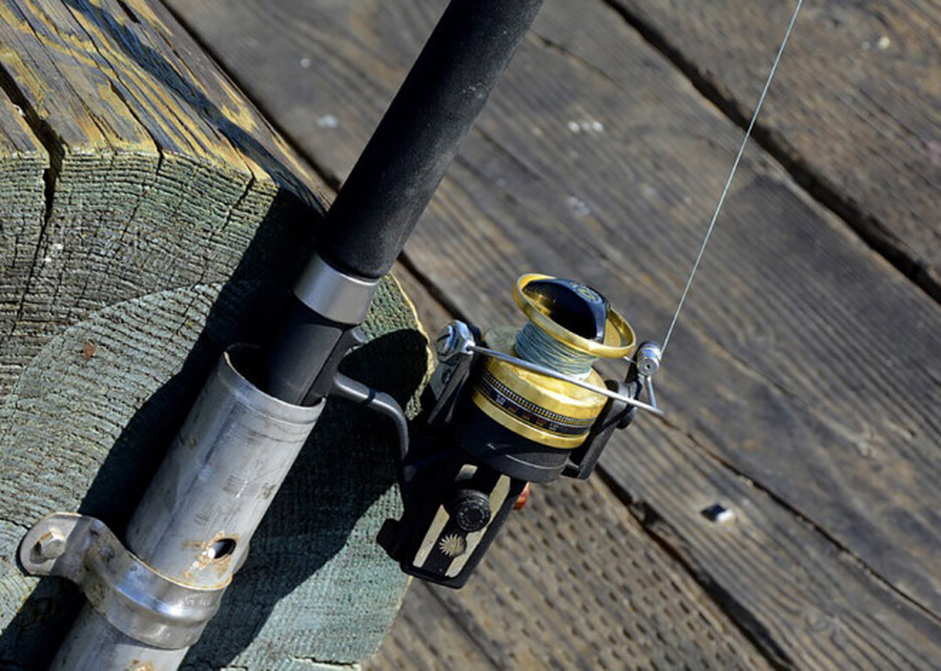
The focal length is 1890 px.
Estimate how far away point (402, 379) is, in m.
0.81
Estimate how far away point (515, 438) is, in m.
0.78
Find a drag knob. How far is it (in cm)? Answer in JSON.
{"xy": [571, 307], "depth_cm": 78.2}
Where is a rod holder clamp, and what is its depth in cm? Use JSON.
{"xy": [119, 581], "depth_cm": 74.7}
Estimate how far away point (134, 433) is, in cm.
76.8
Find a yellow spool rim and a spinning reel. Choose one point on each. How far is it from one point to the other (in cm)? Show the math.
Yellow spool rim: pixel (612, 329), depth ≈ 79.0 cm
Spinning reel: pixel (513, 420), depth ≈ 77.0 cm
Difference across the image ≈ 5.6 cm
Depth difference = 79.0 - 77.0 = 2.0 cm
Straight-line distance = √(difference across the image² + depth difference²) = √(5.6² + 2.0²) = 5.9 cm
